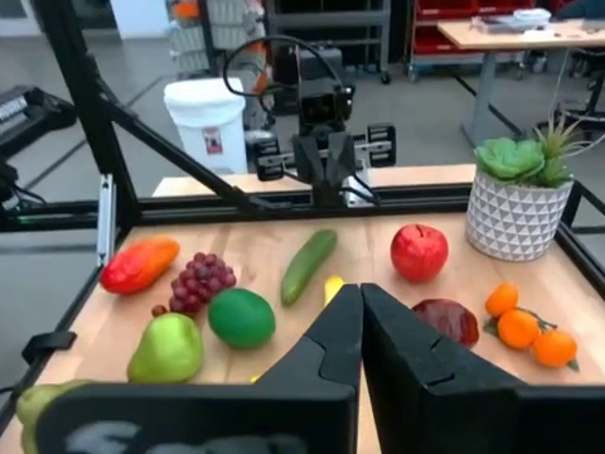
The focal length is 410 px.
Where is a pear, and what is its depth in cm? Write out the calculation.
Location: (169, 353)
Edges: (136, 348), (202, 348)
Size in pixels = 202 − 136 = 66 px
True size ≈ 7.0 cm
Depth = focal length × true size / size in pixels = 410 × 7.0 / 66 = 43.5 cm
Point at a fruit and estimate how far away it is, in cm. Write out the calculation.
Location: (419, 247)
Edges: (392, 240), (443, 265)
Size in pixels = √((443 − 392)² + (265 − 240)²) = 57 px
True size ≈ 7.6 cm
Depth = focal length × true size / size in pixels = 410 × 7.6 / 57 = 54.7 cm
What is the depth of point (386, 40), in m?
4.055
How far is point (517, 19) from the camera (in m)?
2.444
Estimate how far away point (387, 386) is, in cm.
7.6
